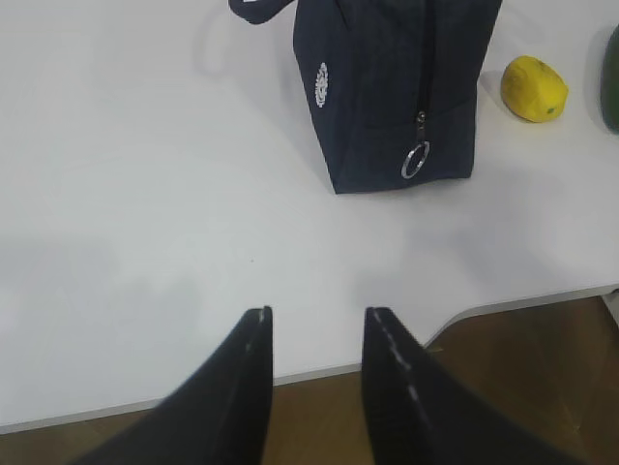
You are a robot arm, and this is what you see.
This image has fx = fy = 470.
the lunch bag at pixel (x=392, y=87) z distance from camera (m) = 0.310
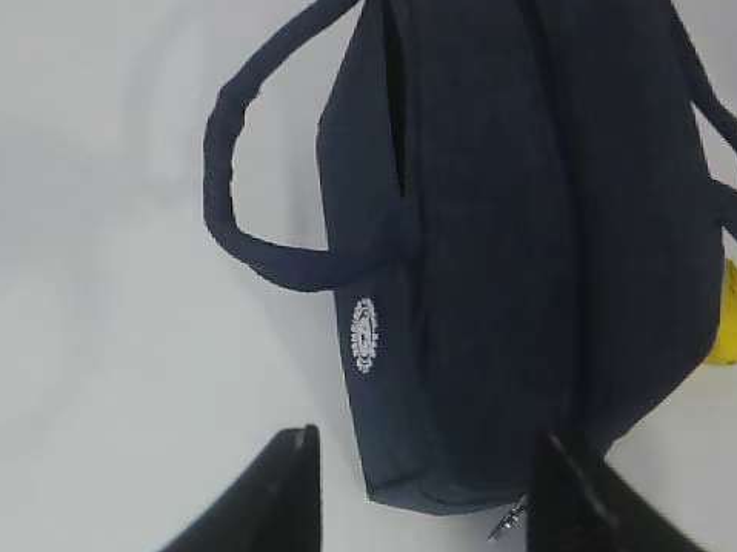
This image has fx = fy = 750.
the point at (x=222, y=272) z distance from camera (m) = 0.415
